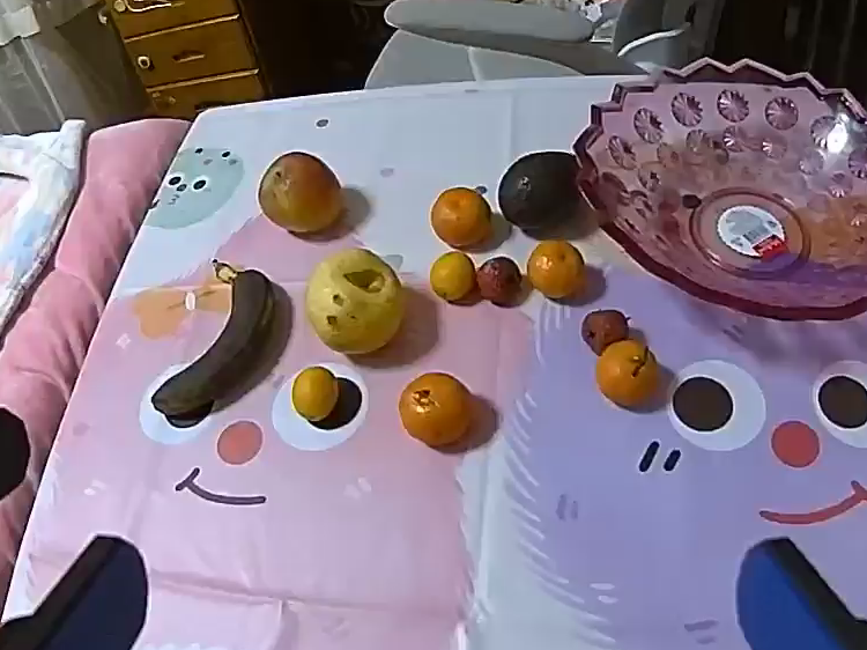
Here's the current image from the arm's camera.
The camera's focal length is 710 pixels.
| the pink faceted fruit plate near [750, 185]-the yellow fruit near [353, 295] closer to camera | the yellow fruit |
| the yellow fruit near [353, 295] aperture needed | 6.7 cm |
| camera range to the dark rough avocado near [539, 196] | 50.9 cm |
| distance from camera to the dark round fruit near [602, 326] | 45.4 cm |
